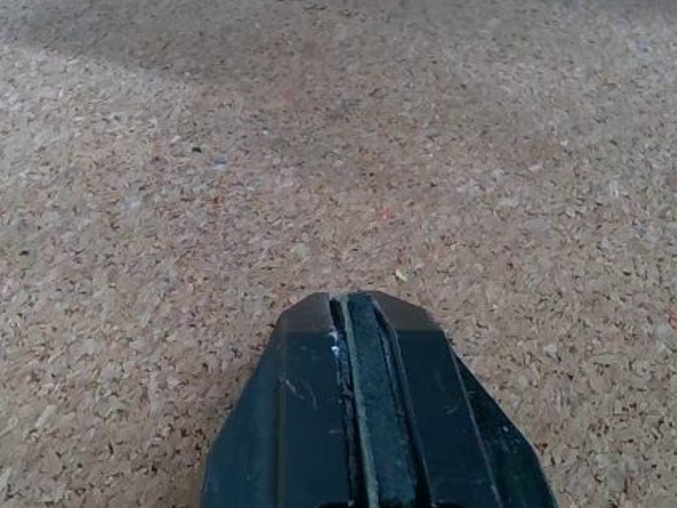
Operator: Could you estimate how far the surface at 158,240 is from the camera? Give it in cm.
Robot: Seen from the camera, the surface at 158,240 lies at a depth of 11.8 cm.
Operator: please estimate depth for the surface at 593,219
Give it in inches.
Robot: The range from the camera to the surface at 593,219 is 5.1 in.
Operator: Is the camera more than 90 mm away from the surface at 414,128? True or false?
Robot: True.
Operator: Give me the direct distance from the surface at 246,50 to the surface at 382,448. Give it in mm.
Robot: The surface at 246,50 and the surface at 382,448 are 126 mm apart.
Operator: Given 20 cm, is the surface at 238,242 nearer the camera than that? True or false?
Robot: True.
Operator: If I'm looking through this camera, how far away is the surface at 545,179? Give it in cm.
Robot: The distance from the camera to the surface at 545,179 is 13.8 cm.
